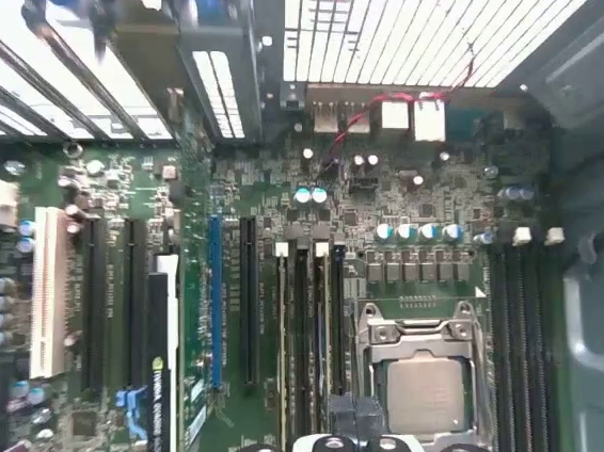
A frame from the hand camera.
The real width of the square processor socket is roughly 0.045 m.
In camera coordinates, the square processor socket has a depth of 0.233 m.
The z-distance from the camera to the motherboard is 0.187 m.
